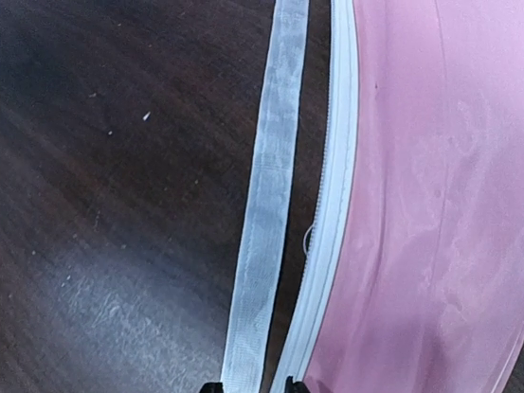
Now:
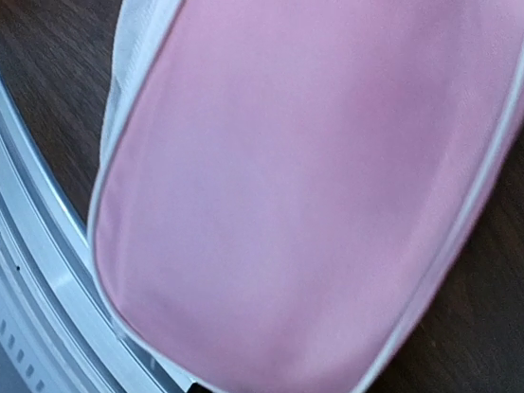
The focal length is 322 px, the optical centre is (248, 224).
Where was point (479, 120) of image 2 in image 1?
out of view
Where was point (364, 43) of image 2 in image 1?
out of view
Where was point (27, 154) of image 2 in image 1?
out of view
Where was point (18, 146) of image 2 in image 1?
out of view
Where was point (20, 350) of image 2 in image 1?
out of view
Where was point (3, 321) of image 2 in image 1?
out of view
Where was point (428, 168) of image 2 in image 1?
out of view
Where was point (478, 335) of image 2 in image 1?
out of view
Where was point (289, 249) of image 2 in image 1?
out of view
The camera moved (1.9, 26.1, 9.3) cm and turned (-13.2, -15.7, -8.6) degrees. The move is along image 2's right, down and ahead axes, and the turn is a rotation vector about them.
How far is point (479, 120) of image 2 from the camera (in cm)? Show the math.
Match in image 1: out of view, so can't triangulate
Estimated depth ≈ 6.3 cm
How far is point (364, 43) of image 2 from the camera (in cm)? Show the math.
Match in image 1: out of view, so can't triangulate
Estimated depth ≈ 6.8 cm
